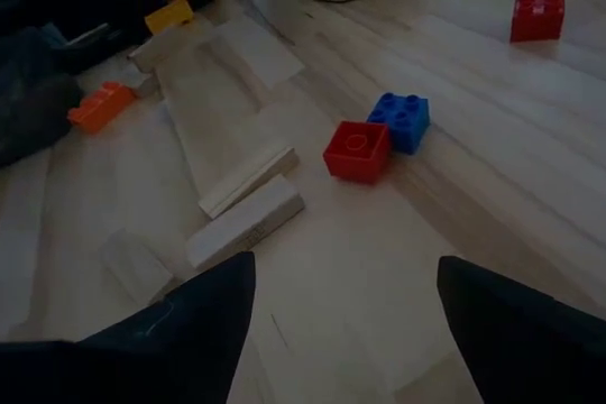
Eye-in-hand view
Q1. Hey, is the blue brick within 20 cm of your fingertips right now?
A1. Yes

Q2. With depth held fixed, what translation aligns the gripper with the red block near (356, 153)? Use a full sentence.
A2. Aligning the claw with the red block near (356, 153) in the gripper's frame takes 1.3 cm to the right and 0.7 cm up.

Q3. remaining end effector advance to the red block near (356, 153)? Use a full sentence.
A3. The remaining forward travel before the fingers are even with the red block near (356, 153) is 12.0 cm.

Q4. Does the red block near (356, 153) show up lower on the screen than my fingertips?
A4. No.

